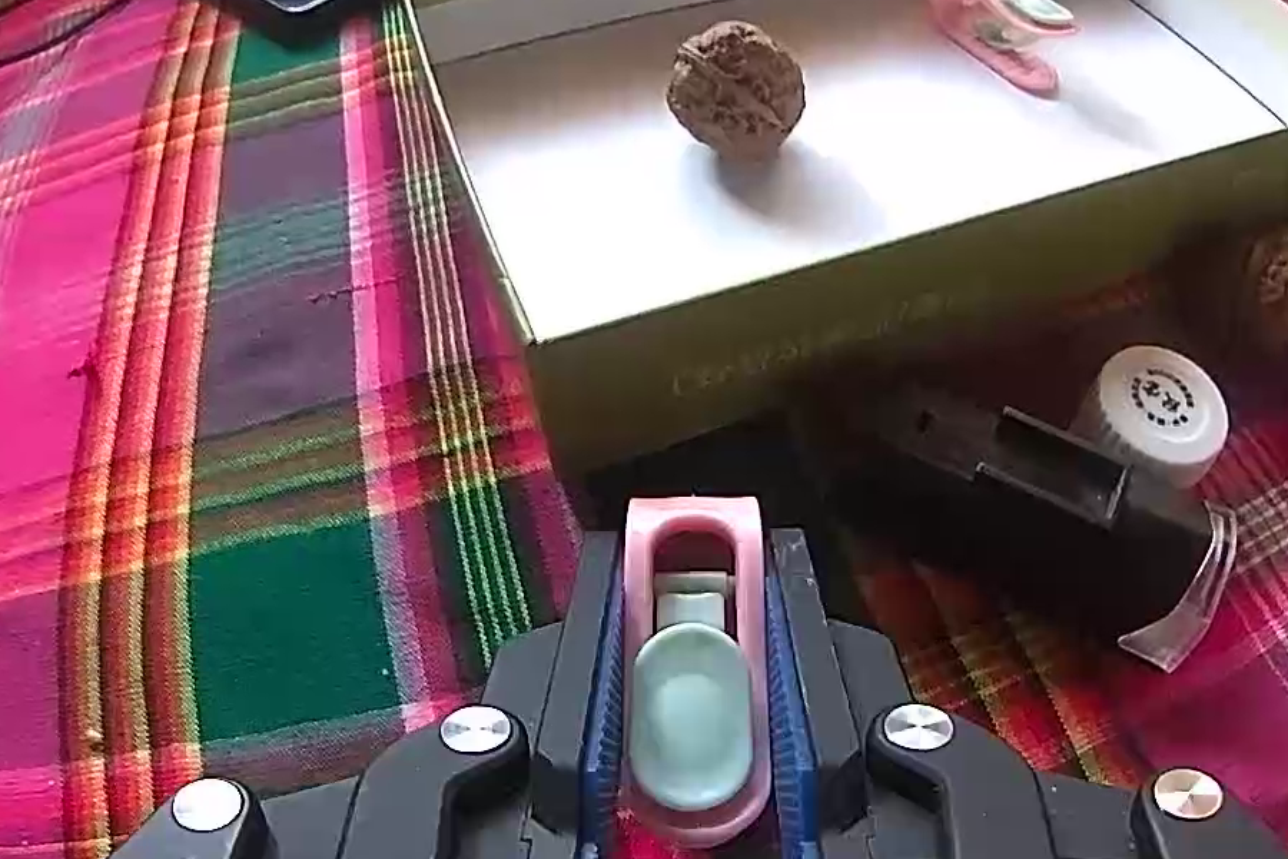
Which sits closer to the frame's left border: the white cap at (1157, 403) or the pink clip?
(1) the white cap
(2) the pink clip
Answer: 2
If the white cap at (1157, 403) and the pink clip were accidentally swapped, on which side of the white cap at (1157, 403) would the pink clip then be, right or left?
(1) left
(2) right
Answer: 2
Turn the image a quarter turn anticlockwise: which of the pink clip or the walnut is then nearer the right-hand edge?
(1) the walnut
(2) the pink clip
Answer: 2
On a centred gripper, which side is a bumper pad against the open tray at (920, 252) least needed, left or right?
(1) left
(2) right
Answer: 1
